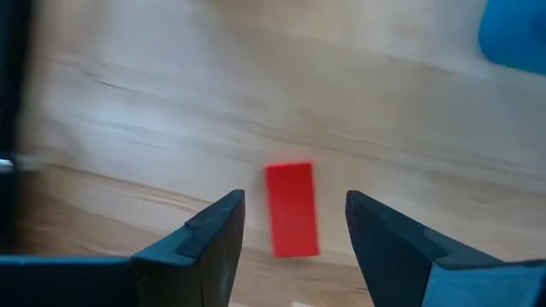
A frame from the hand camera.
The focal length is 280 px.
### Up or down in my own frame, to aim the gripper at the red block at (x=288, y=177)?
It's down.

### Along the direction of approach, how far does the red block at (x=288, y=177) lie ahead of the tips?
It's 2.9 inches.

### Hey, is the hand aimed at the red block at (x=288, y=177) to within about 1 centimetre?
no

